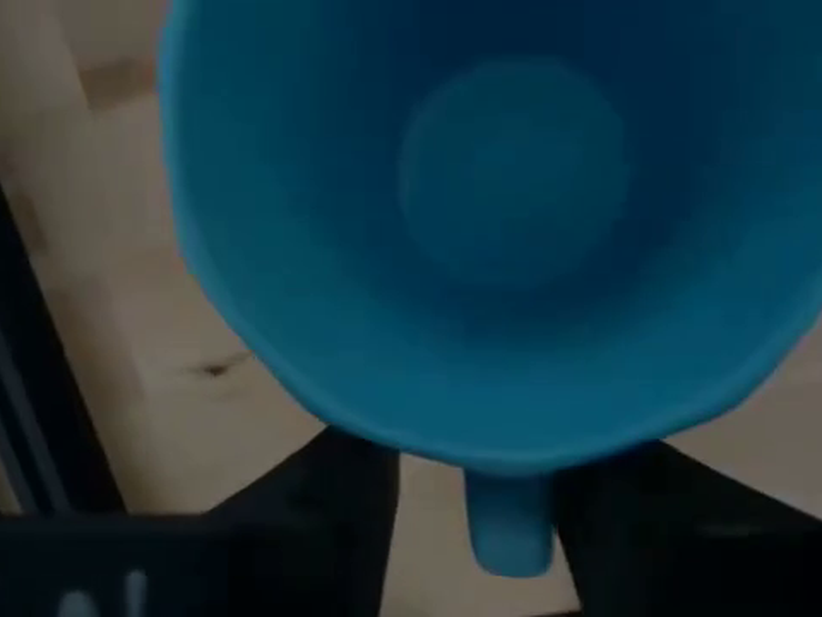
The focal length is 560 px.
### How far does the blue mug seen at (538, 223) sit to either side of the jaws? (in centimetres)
1.6 cm right

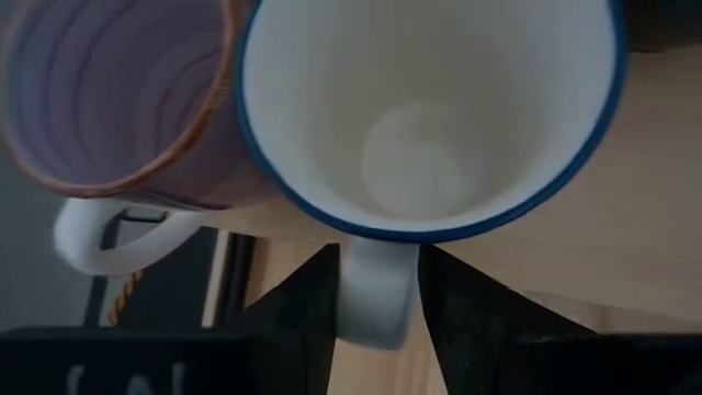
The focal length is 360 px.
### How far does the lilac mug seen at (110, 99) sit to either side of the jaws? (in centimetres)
10.6 cm left

